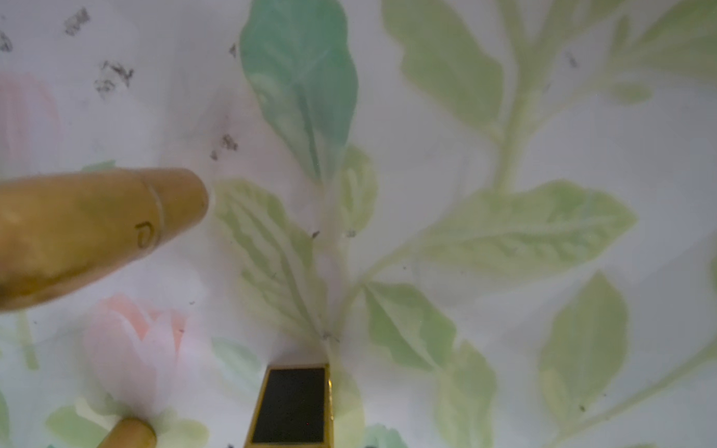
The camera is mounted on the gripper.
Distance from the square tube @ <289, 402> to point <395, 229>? 0.059 m.
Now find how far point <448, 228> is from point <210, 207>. 0.074 m.
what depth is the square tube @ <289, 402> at 0.099 m.
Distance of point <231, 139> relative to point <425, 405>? 0.106 m.
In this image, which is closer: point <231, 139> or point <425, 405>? Point <231, 139>.
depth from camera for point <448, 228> 0.113 m.
